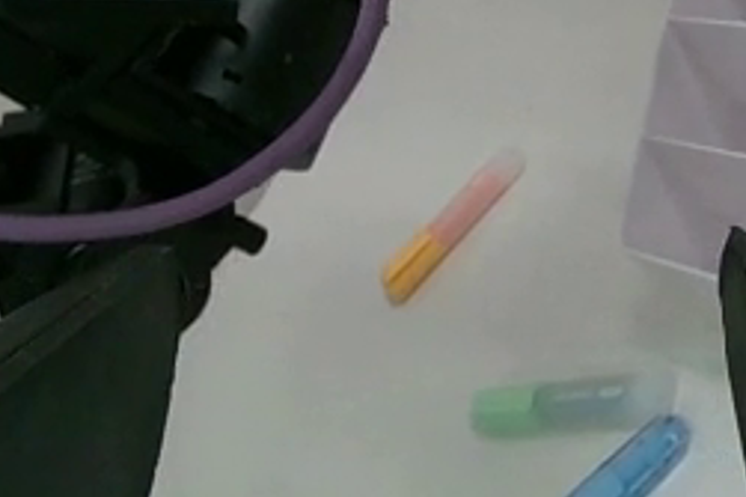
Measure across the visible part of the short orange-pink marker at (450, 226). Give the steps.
Physical size ≈ 11.6 cm
Opposite edges: (386, 293), (518, 156)
Apparent size = sqrt((518 - 386)^2 + (293 - 156)^2) = 190 px
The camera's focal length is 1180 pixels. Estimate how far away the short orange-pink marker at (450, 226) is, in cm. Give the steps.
Depth = focal length * physical size / apparent size = 1180 * 11.6 / 190 = 72.0 cm
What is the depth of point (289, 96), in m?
0.340
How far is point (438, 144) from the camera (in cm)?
80.1
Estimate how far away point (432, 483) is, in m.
0.612
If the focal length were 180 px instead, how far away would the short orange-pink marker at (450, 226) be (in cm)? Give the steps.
Depth = focal length * physical size / apparent size = 180 * 11.6 / 190 = 11.0 cm
